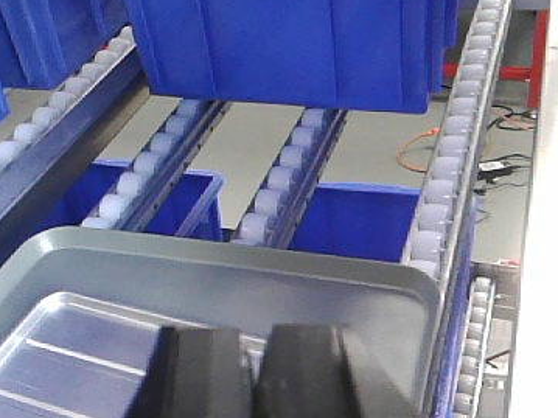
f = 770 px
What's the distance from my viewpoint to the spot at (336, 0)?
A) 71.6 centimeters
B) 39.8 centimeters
A

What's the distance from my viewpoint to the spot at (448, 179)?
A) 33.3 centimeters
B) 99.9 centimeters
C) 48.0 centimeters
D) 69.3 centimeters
D

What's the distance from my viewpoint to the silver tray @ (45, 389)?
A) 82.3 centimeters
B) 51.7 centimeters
B

